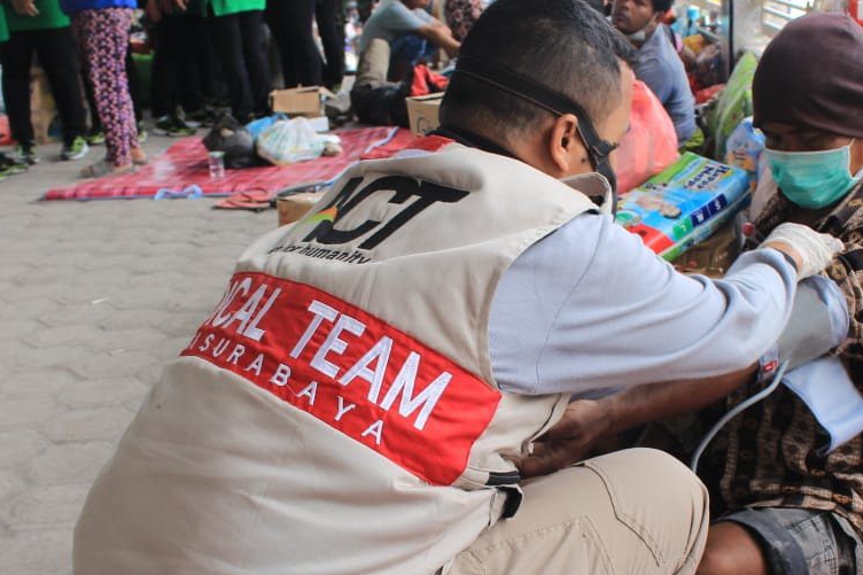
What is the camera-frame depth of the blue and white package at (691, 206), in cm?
296.7
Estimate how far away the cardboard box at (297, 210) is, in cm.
396.1
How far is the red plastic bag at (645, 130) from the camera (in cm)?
335.5
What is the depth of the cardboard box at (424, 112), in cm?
530.7
